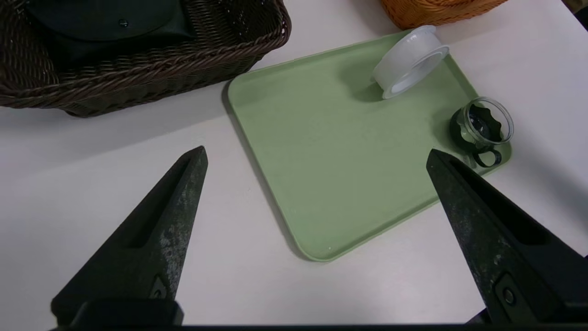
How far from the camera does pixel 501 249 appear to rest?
0.255 ft

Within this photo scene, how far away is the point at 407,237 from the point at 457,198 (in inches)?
12.10

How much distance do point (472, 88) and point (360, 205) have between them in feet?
0.956

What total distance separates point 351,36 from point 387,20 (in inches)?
3.39

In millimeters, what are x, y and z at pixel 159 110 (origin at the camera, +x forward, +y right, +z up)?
(378, -171, 73)

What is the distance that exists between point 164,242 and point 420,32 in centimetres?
39.9

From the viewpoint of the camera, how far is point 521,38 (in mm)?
577

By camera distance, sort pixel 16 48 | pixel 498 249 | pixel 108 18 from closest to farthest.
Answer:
1. pixel 498 249
2. pixel 16 48
3. pixel 108 18

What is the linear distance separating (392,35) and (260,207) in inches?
14.33

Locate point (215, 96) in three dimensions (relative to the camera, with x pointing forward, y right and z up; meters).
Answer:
(0.400, -0.105, 0.095)

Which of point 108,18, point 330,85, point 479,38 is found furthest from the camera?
point 479,38

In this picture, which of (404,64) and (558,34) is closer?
(404,64)

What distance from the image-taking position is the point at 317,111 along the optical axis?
1.376ft

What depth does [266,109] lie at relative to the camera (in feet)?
1.326

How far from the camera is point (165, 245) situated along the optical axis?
0.080 m

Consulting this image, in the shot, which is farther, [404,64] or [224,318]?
[404,64]

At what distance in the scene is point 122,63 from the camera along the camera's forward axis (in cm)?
36.6

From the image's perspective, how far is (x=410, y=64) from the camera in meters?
0.369

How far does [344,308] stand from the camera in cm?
33.7

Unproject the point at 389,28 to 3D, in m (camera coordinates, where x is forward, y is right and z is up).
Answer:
(0.510, 0.167, 0.241)

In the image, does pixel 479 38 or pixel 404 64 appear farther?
pixel 479 38

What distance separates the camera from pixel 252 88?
1.349 ft
